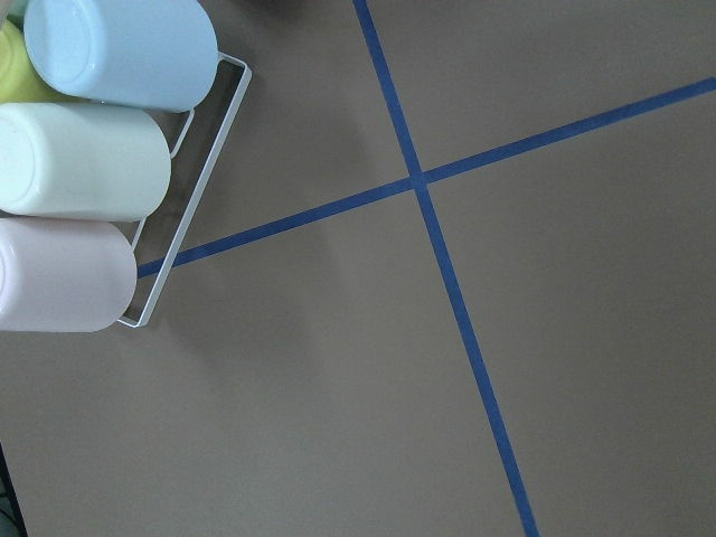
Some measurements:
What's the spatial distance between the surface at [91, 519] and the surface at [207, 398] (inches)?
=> 5.8 inches
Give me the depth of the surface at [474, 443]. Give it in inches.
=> 15.5 inches
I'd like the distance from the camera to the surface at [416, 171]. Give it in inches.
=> 15.7 inches
